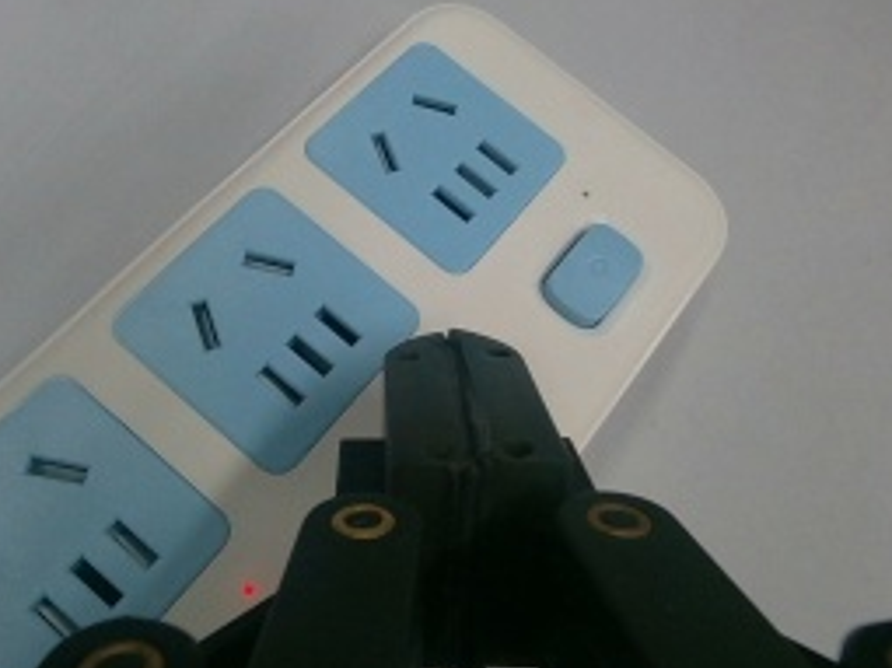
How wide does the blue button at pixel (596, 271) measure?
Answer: Just about 1.2 cm.
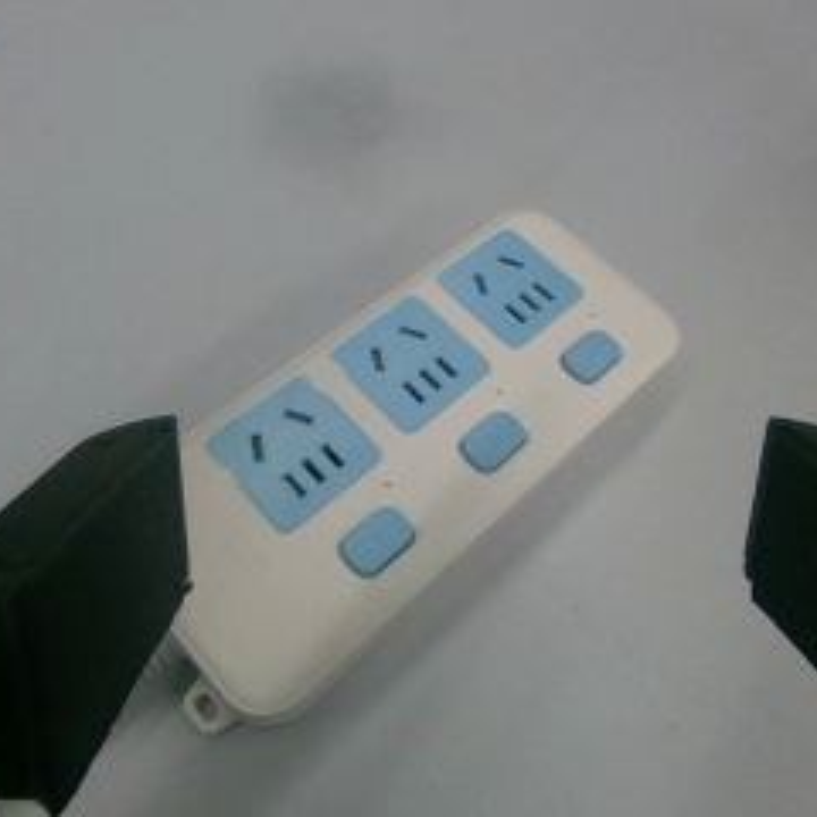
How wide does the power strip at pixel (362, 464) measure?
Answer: Just about 6.9 cm.
